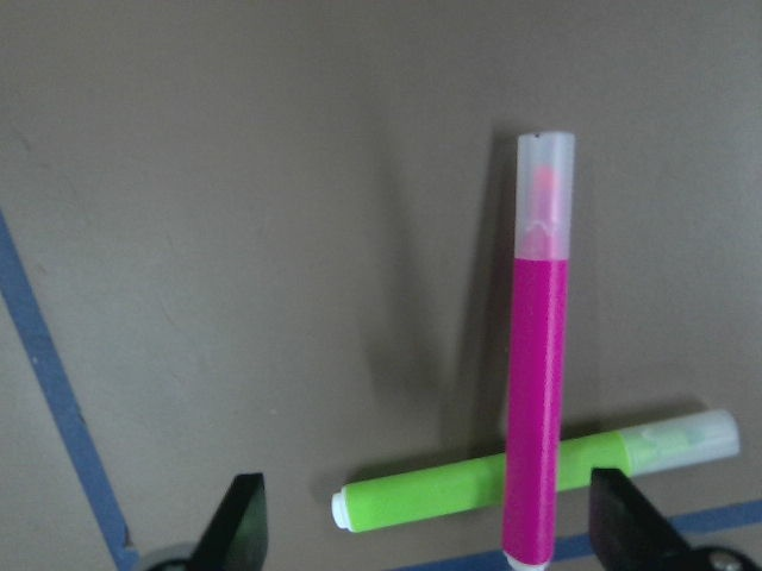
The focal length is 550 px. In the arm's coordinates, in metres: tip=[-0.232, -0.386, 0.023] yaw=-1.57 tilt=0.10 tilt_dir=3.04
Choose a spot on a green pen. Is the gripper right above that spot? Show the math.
Green pen: at (694, 439)
Spot straight below the gripper: (418, 433)
Gap right in the image ~ 0.088 m
Gap up in the image ~ 0.003 m
Image right, in the arm's axes = (cos(yaw), sin(yaw)) = (cos(-1.57), sin(-1.57)) = (0.001, -1.000)
Image up, in the arm's axes = (-sin(yaw), cos(yaw)) = (1.000, 0.001)
Move = gap right * image right + gap up * image up = 0.088 * (0.001, -1.000) + 0.003 * (1.000, 0.001) = (0.003, -0.088) m
Target = tip + move = (-0.232, -0.386) + (0.003, -0.088) = (-0.229, -0.474) m
Distance to move = sqrt(0.003**2 + (-0.088)**2) = 0.088 m
Lined up (within 0.02 m)? 0.088 >= 0.02, so no
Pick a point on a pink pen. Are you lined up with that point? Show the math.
Pink pen: at (545, 154)
Spot straight below the gripper: (418, 433)
Gap right in the image ~ 0.036 m
Gap up in the image ~ 0.093 m
Image right, in the arm's axes = (cos(yaw), sin(yaw)) = (cos(-1.57), sin(-1.57)) = (0.001, -1.000)
Image up, in the arm's axes = (-sin(yaw), cos(yaw)) = (1.000, 0.001)
Move = gap right * image right + gap up * image up = 0.036 * (0.001, -1.000) + 0.093 * (1.000, 0.001) = (0.093, -0.036) m
Target = tip + move = (-0.232, -0.386) + (0.093, -0.036) = (-0.139, -0.422) m
Distance to move = sqrt(0.093**2 + (-0.036)**2) = 0.100 m
Lined up (within 0.02 m)? 0.100 >= 0.02, so no
